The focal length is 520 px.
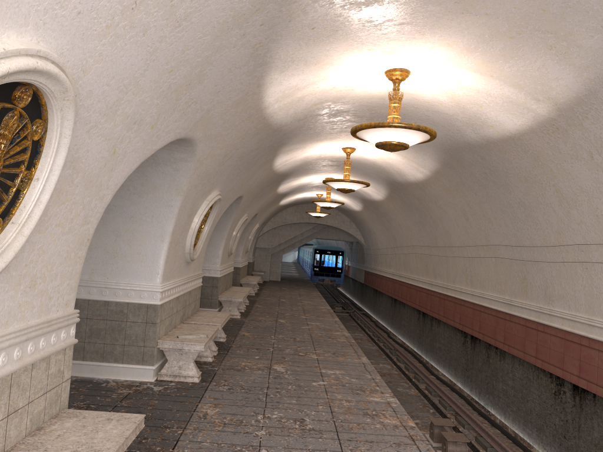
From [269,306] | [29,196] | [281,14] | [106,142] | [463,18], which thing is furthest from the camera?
[269,306]

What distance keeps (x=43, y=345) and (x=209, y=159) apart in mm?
3480

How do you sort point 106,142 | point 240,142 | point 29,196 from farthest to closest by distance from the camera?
point 240,142, point 106,142, point 29,196

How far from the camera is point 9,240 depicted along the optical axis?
107 inches

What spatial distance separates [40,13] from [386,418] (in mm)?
5212

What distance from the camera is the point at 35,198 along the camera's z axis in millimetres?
2833

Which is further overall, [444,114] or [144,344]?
[444,114]

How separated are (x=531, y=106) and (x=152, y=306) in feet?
16.9

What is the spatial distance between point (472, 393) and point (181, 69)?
31.5ft

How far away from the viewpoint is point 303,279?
30762 millimetres

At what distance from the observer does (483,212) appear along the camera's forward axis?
31.4 feet

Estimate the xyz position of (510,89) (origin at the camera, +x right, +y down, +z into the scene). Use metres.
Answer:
(2.32, -1.52, 5.81)

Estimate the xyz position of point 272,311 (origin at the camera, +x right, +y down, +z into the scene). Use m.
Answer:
(-0.80, 2.40, 14.71)

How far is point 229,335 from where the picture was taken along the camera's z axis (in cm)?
1029

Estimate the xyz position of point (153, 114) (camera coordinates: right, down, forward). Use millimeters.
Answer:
(-1132, -853, 3990)

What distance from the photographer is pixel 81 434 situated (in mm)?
3424

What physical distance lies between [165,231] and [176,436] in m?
2.67

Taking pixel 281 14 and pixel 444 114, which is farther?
pixel 444 114

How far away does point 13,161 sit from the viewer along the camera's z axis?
257 cm

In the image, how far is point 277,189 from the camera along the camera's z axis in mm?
15447

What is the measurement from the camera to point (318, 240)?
5748 cm

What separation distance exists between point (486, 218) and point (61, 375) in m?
7.83
